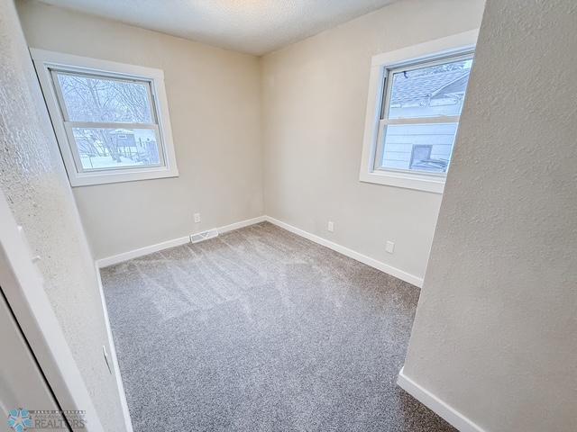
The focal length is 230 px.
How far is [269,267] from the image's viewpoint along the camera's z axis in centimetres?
250

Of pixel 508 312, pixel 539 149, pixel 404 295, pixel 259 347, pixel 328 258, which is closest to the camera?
pixel 539 149

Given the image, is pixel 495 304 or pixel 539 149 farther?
pixel 495 304

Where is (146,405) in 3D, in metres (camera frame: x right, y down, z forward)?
(-0.76, 1.02, 1.22)

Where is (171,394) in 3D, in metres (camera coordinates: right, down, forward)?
(-0.65, 1.00, 1.28)

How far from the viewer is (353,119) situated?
2.35 metres

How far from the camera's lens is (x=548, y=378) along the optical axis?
0.84m

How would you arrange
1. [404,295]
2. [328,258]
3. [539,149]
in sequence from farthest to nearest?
1. [328,258]
2. [404,295]
3. [539,149]

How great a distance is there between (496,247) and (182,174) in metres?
2.95

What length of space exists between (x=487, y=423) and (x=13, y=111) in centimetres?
205

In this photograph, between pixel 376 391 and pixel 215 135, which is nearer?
pixel 376 391

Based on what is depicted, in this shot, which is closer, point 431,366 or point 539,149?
point 539,149

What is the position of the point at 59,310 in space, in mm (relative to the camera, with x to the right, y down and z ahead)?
(-496, 206, 494)

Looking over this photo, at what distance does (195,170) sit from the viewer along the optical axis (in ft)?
9.60

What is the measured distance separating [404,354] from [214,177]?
9.23 feet

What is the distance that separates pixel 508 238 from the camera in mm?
833

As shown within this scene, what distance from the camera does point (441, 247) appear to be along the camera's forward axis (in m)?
1.00

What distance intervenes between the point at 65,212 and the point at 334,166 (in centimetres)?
230

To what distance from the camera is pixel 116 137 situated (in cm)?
242

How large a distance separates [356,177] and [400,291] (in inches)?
47.7

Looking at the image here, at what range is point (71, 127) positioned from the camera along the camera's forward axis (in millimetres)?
2143

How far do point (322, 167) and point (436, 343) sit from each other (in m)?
2.09

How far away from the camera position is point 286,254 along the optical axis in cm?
279
